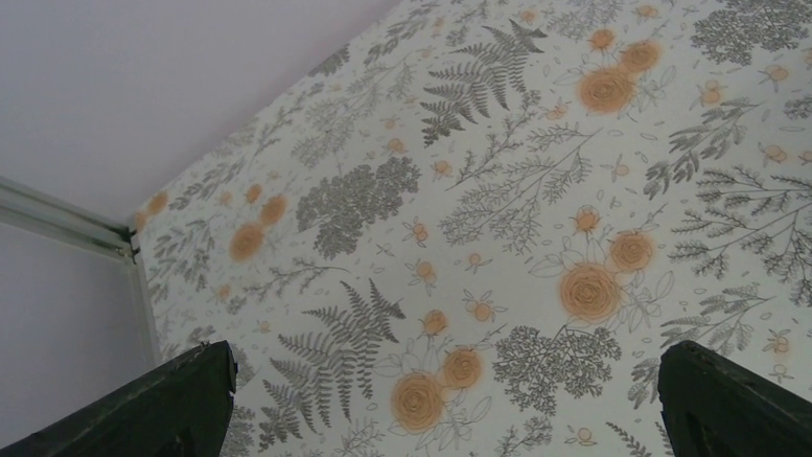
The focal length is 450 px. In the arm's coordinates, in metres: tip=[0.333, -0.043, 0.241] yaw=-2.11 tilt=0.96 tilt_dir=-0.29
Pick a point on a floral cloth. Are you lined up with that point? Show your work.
Floral cloth: pixel (553, 187)
Going straight down, the gripper lands at: (569, 415)
Gap right in the picture ≈ 0.008 m (measured parallel to the ground, though from here the point appears left of the landing spot)
Gap up in the picture ≈ 0.163 m
Picture right, in the arm's axes = (cos(yaw), sin(yaw)) = (cos(-2.11), sin(-2.11)) = (-0.513, -0.858)
Picture up, in the arm's axes = (-sin(yaw), cos(yaw)) = (0.858, -0.513)
Move = gap right × picture right + gap up × picture up = 0.008 × (-0.513, -0.858) + 0.163 × (0.858, -0.513) = (0.136, -0.090) m
Target = tip + move = (0.333, -0.043) + (0.136, -0.090) = (0.469, -0.133) m
Distance to move = √(0.136² + (-0.090)²) = 0.163 m
Lined up (within 0.02 m)? 0.163 ≥ 0.02, so no
